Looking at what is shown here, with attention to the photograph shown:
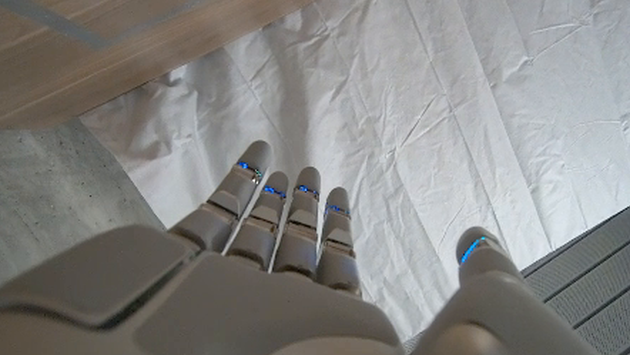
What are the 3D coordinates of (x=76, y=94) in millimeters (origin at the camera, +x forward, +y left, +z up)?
(548, 373, 119)

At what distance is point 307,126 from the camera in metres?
0.698

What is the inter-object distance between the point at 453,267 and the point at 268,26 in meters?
0.720

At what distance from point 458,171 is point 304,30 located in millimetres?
487

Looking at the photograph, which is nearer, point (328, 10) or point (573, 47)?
point (328, 10)

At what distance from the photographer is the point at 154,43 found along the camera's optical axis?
49.9 centimetres

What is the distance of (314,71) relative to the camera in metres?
0.691

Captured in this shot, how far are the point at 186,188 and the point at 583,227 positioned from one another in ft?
3.527

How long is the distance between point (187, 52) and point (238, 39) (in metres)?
0.118

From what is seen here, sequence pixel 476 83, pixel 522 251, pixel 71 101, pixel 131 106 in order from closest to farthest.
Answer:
pixel 71 101 → pixel 131 106 → pixel 476 83 → pixel 522 251

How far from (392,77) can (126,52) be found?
512 mm

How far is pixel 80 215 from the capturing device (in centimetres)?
62.5

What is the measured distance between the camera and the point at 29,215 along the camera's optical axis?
51.5 cm

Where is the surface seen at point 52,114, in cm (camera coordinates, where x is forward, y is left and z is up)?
(58.5, 43.8, 9.5)

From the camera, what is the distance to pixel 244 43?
0.690 meters

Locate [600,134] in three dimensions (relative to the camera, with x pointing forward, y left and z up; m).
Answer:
(0.814, -0.799, 0.110)

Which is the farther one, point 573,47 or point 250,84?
point 573,47

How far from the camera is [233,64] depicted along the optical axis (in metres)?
0.691

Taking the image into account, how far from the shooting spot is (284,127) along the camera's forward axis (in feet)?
2.353

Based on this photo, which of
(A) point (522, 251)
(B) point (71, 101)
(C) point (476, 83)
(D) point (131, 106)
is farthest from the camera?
(A) point (522, 251)

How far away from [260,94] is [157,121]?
205 mm

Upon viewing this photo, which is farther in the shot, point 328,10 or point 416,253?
point 416,253

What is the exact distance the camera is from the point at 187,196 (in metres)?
0.678
